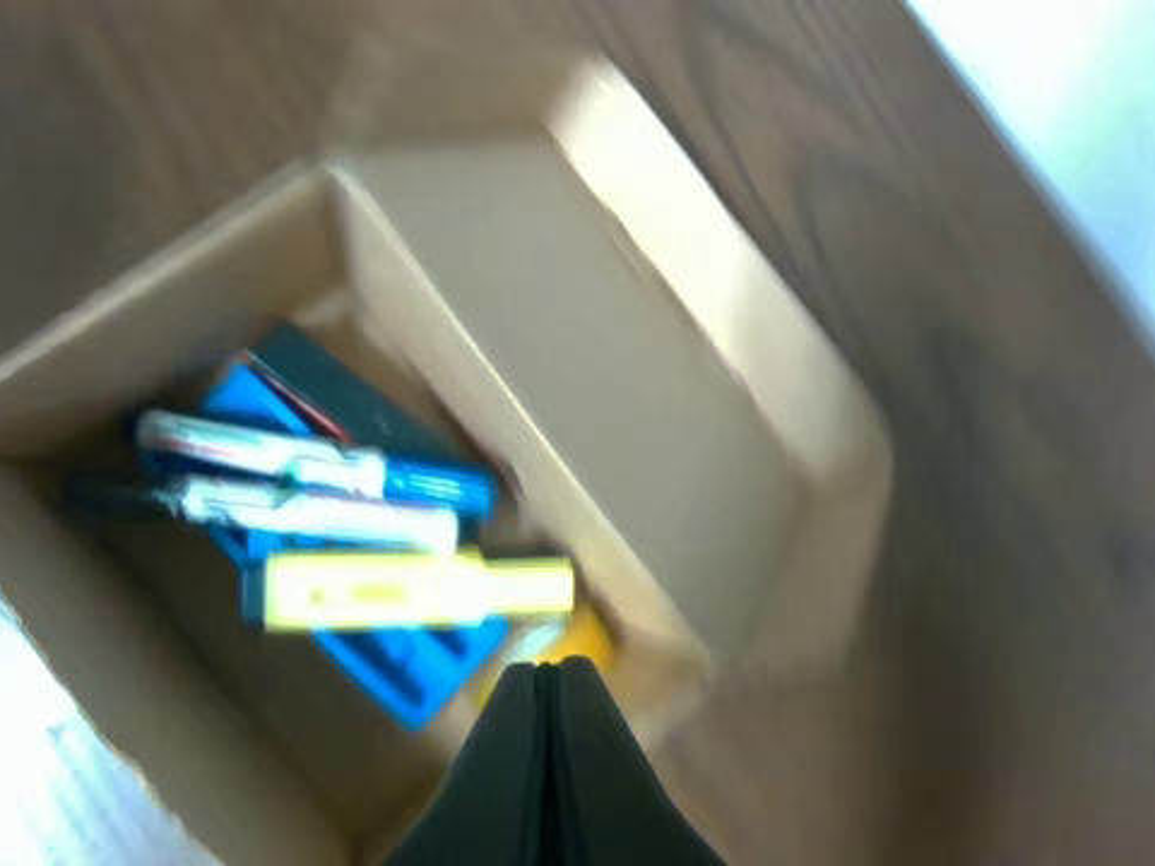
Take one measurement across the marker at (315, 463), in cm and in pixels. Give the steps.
Real size ≈ 12.9 cm
Endpoints: (139, 432), (494, 495)
Size in pixels = √((494 - 139)² + (495 - 432)²) = 361 px
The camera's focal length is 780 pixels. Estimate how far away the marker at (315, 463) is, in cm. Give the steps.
Distance from the camera = focal length · real size / size in pixels = 780 · 12.9 / 361 = 27.9 cm
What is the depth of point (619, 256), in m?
0.326
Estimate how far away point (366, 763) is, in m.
0.303
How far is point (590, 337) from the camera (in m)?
0.279
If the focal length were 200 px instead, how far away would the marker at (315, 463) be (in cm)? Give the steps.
Distance from the camera = focal length · real size / size in pixels = 200 · 12.9 / 361 = 7.1 cm
